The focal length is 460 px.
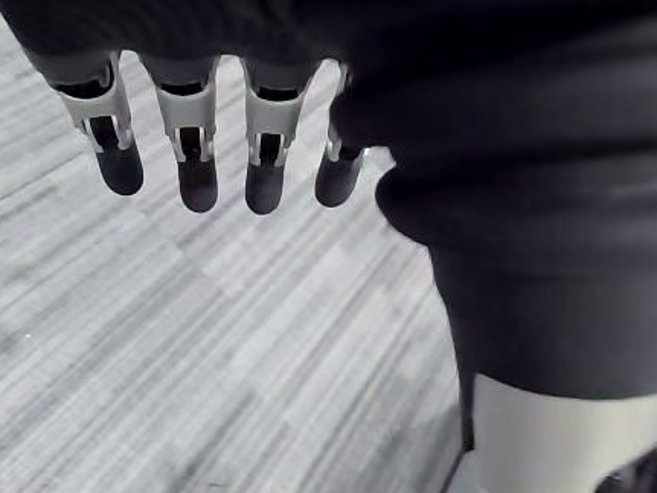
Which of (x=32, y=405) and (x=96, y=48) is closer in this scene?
(x=96, y=48)

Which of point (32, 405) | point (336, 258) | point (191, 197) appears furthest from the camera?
point (336, 258)

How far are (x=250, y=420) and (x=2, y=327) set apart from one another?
332mm

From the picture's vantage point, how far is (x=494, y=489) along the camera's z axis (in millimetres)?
82

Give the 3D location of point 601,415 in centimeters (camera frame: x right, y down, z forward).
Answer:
(3.6, 2.3, 6.4)

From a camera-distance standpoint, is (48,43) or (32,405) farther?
(32,405)

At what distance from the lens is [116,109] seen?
5.11 inches

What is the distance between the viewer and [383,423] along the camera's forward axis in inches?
28.25

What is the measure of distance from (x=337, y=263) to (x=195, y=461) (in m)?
0.39

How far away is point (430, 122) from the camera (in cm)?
5.1

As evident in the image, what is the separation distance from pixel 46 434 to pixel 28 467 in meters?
0.04

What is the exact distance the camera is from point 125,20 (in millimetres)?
71

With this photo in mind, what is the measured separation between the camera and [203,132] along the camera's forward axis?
6.37 inches

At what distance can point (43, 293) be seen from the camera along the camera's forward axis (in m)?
0.54

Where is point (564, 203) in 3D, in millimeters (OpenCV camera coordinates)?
(23, -4, 48)

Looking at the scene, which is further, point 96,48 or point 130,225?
point 130,225

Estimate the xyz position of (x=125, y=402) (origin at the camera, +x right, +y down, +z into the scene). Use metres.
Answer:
(-0.253, 0.194, 0.543)

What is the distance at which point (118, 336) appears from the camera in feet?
1.87

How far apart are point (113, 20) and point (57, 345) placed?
56.8 cm

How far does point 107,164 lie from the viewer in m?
0.15

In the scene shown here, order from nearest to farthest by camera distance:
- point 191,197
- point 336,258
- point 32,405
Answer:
point 191,197 → point 32,405 → point 336,258
